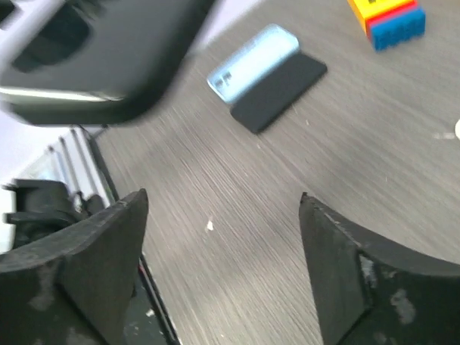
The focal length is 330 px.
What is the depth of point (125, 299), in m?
0.123
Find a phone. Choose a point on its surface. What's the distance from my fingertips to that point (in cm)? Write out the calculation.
Where the fingertips would meet: at (221, 201), depth: about 14.9 cm
Phone: at (274, 44), depth: about 53.8 cm
Forward = object depth - fingertip depth = 53.8 - 14.9 = 38.9 cm
Right of the fingertips: about 7.9 cm
Down from the fingertips: about -21.5 cm
Total distance = sqrt(forward^2 + right^2 + down^2) = sqrt(38.9^2 + 7.9^2 + (-21.5)^2) = 45.1 cm
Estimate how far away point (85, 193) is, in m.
0.562
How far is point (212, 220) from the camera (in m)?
0.429
